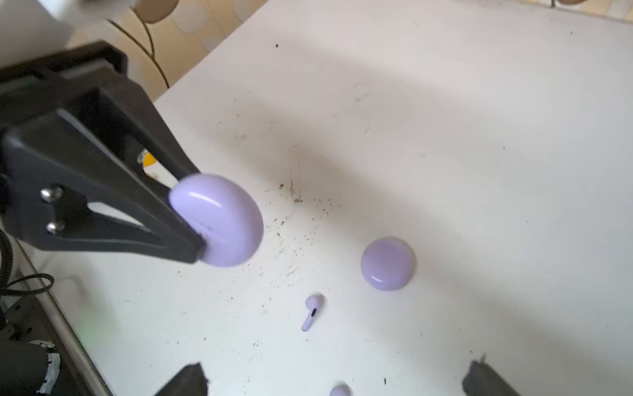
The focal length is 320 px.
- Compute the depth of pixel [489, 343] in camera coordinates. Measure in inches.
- Around 10.5 inches
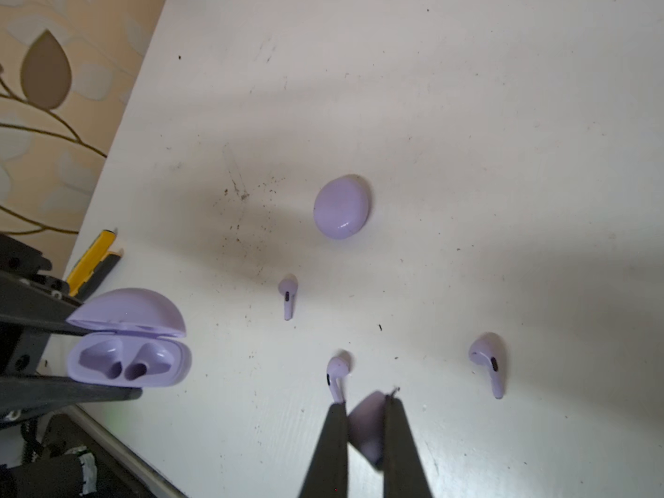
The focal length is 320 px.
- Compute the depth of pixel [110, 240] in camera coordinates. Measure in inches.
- Around 18.5 inches
